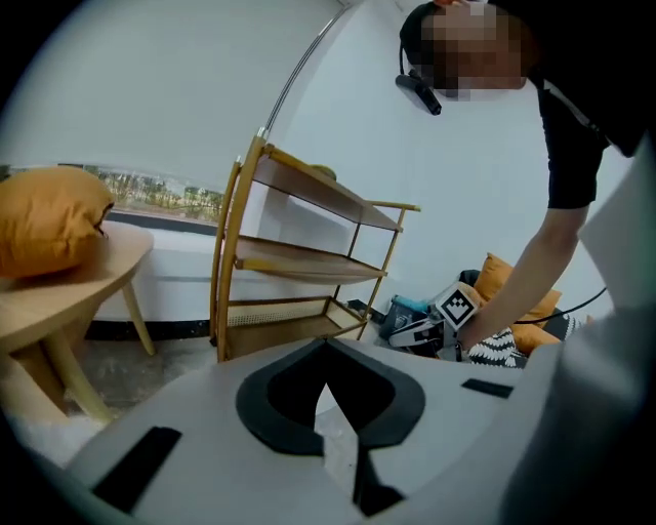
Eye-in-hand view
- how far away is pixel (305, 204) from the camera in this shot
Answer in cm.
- Pixel (305, 204) is at a depth of 67.7cm.
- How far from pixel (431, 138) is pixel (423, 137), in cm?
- A string stretched from pixel (423, 137) to pixel (431, 138) would measure 6.8cm.
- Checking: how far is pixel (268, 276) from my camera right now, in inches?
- Pixel (268, 276) has a depth from the camera of 26.2in.
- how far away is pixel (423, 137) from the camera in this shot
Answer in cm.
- Pixel (423, 137) appears at a camera distance of 102.0cm.
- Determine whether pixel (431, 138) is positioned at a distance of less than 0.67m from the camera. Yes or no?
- no
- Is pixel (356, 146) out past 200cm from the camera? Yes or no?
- no
